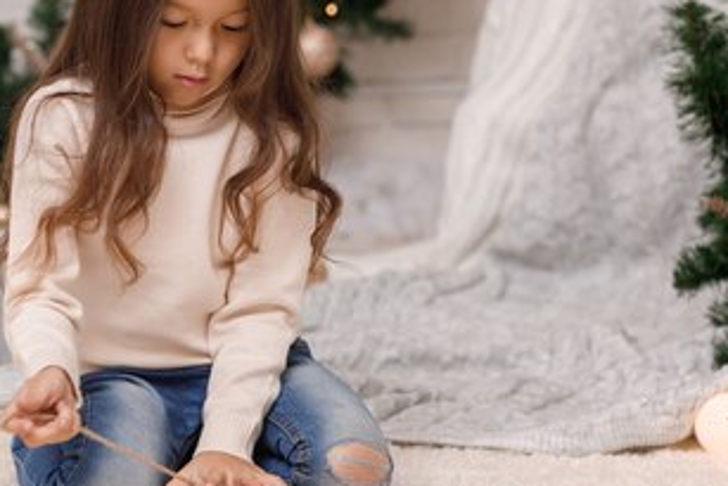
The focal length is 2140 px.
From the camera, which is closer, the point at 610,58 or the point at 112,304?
the point at 112,304

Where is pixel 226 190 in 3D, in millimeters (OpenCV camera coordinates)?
(-127, -48, 1972)

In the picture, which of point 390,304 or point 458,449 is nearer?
point 458,449

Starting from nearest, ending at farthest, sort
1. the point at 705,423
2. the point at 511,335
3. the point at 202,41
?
the point at 202,41 < the point at 705,423 < the point at 511,335

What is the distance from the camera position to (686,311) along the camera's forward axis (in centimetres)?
287

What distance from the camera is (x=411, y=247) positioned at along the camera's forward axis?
326 cm

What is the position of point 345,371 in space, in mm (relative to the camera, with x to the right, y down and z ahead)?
(-23, 152, 2557)

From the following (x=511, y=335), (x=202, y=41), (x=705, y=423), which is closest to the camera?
(x=202, y=41)

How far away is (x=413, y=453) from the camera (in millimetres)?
2261

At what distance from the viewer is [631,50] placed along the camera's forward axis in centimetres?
313

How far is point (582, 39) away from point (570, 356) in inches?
26.2

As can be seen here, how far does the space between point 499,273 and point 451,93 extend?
0.71 meters

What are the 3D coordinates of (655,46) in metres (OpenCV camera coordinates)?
(0.42, -0.28, 3.10)

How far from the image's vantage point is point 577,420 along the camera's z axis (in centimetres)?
232

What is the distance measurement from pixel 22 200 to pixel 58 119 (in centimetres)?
8

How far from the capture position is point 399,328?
9.16 ft

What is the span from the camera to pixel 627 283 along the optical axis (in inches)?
119

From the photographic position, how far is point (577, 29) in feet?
10.4

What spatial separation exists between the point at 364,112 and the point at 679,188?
2.50ft

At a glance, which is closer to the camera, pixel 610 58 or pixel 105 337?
pixel 105 337

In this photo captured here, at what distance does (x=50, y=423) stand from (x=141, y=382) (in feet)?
0.77

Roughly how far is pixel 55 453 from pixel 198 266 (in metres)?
0.22

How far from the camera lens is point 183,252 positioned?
1.98m
